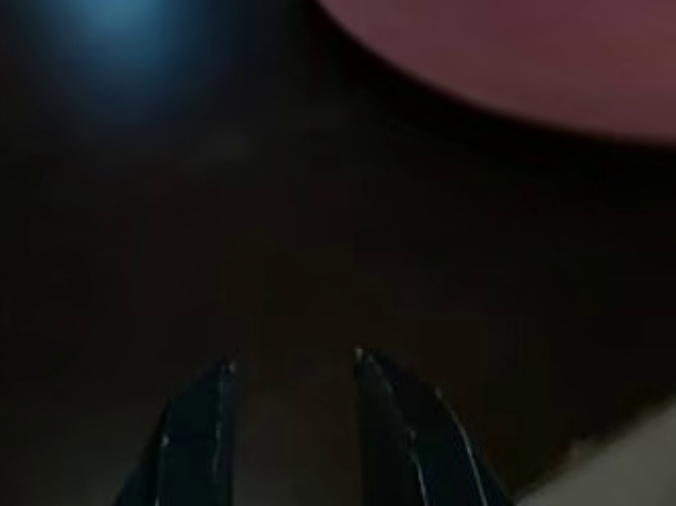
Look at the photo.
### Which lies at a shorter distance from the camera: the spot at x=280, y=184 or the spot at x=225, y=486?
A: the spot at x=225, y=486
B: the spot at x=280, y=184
A: the spot at x=225, y=486

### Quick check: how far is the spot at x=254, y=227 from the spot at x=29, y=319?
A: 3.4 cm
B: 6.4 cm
B: 6.4 cm

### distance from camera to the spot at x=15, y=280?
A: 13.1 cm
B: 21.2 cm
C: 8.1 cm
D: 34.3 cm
B: 21.2 cm

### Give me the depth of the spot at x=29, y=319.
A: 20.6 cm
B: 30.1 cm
A: 20.6 cm

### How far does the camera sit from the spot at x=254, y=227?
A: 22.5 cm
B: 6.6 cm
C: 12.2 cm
A: 22.5 cm

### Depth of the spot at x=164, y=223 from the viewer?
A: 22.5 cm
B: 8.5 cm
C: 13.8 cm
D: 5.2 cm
A: 22.5 cm

